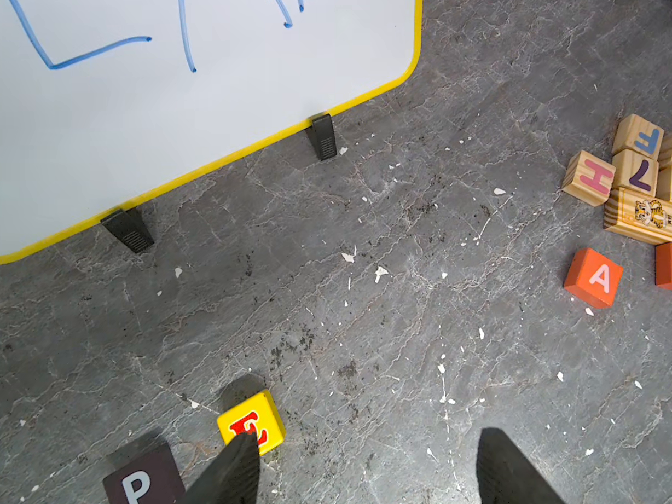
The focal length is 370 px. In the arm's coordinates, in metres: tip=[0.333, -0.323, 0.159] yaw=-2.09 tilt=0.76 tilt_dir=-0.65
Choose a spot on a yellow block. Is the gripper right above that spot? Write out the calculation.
Yellow block: pixel (255, 415)
Going straight down, the gripper lands at: (341, 402)
Gap right in the image: about -0.049 m
Gap up in the image: about -0.004 m
Image right, in the arm's axes = (cos(yaw), sin(yaw)) = (cos(-2.09), sin(-2.09)) = (-0.496, -0.868)
Image up, in the arm's axes = (-sin(yaw), cos(yaw)) = (0.868, -0.496)
Move = gap right * image right + gap up * image up = -0.049 * (-0.496, -0.868) + (-0.004) * (0.868, -0.496) = (0.021, 0.045) m
New position = tip + move = (0.333, -0.323) + (0.021, 0.045) = (0.354, -0.278) m
Length of the move = sqrt(0.021^2 + 0.045^2) = 0.050 m
Lined up (within 0.02 m)? 0.050 >= 0.02, so no
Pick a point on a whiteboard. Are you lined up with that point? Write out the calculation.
Whiteboard: pixel (61, 75)
Going straight down, the gripper lands at: (341, 402)
Gap right in the image: about -0.135 m
Gap up in the image: about 0.140 m
Image right, in the arm's axes = (cos(yaw), sin(yaw)) = (cos(-2.09), sin(-2.09)) = (-0.496, -0.868)
Image up, in the arm's axes = (-sin(yaw), cos(yaw)) = (0.868, -0.496)
Move = gap right * image right + gap up * image up = -0.135 * (-0.496, -0.868) + 0.140 * (0.868, -0.496) = (0.188, 0.048) m
New position = tip + move = (0.333, -0.323) + (0.188, 0.048) = (0.521, -0.275) m
Length of the move = sqrt(0.188^2 + 0.048^2) = 0.194 m
Lined up (within 0.02 m)? 0.194 >= 0.02, so no
